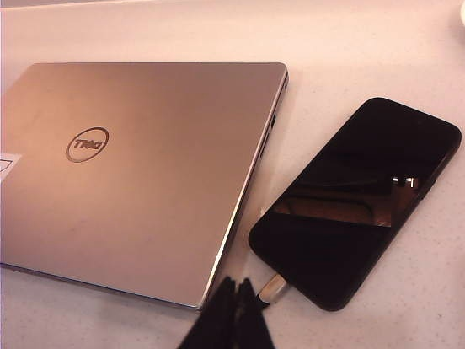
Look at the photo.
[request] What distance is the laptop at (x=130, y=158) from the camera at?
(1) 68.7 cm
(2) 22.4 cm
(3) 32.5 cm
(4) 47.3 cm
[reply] (3) 32.5 cm
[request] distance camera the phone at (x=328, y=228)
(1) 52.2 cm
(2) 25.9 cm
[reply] (2) 25.9 cm
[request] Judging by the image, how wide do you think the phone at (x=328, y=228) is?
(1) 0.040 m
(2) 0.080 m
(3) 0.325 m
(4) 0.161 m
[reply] (2) 0.080 m
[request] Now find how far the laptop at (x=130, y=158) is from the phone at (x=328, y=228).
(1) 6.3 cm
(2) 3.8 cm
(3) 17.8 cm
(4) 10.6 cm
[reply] (3) 17.8 cm
